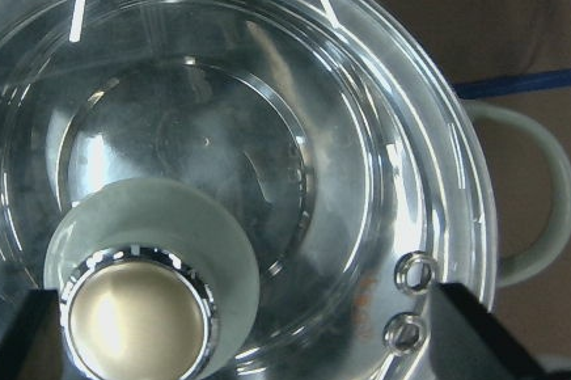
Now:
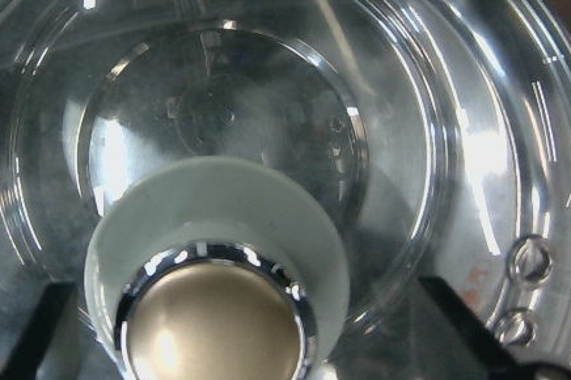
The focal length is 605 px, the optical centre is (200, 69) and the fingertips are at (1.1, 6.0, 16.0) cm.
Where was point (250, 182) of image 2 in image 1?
[183, 198]
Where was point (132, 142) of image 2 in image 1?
[108, 161]
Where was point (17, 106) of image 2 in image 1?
[8, 125]
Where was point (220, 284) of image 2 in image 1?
[147, 280]
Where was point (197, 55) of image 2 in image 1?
[165, 87]
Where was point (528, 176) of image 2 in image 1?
[430, 202]
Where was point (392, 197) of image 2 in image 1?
[337, 218]
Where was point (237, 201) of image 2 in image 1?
[168, 213]
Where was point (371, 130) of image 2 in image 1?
[317, 158]
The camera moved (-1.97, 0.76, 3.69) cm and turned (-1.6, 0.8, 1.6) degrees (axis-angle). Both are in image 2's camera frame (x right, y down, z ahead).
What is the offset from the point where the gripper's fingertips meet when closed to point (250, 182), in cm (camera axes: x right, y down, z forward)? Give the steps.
Same point in image 1: (183, 198)
Lens distortion: small
With the camera's turn undone = (183, 198) rotated by (1.6, -0.8, -1.6) degrees = (178, 181)
Disparity in x = 178 - 250 = -72 px
Pixels from centre = 178 - 200 = -22 px
Depth = (focal length * move right - pixels from centre * move ahead) / disparity = (605 * (-1.97) - (-22) * 3.69) / (-72) = (-1191.85 - (-81.18)) / (-72) = -1110.67 / (-72) = 15.4 cm
Right of the camera = (x - centre x) * depth / focal length = (250 - 200) * 15.4 / 605 = 1.3 cm
Down from the camera = (y - centre y) * depth / focal length = (182 - 69) * 15.4 / 605 = 2.9 cm
From the fingertips = (right, down, depth) - fingertips = (1.3, 2.9, 15.4) - (1.1, 6.0, 16.0) = (0.2, -3.1, -0.6) cm
Between the fingers? no
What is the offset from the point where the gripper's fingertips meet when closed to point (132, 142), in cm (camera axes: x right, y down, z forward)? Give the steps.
Same point in image 1: (108, 161)
Lens distortion: small
With the camera's turn undone = (108, 161) rotated by (1.6, -0.8, -1.6) degrees = (102, 147)
Disparity in x = 102 - 132 = -30 px
Pixels from centre = 102 - 200 = -98 px
Depth = (focal length * move right - pixels from centre * move ahead) / disparity = (605 * (-1.97) - (-98) * 3.69) / (-30) = (-1191.85 - (-361.62)) / (-30) = -830.23 / (-30) = 27.7 cm
Right of the camera = (x - centre x) * depth / focal length = (132 - 200) * 27.7 / 605 = -3.1 cm
Down from the camera = (y - centre y) * depth / focal length = (142 - 69) * 27.7 / 605 = 3.3 cm
From the fingertips = (right, down, depth) - fingertips = (-3.1, 3.3, 27.7) - (1.1, 6.0, 16.0) = (-4.2, -2.7, 11.7) cm
Between the fingers? no
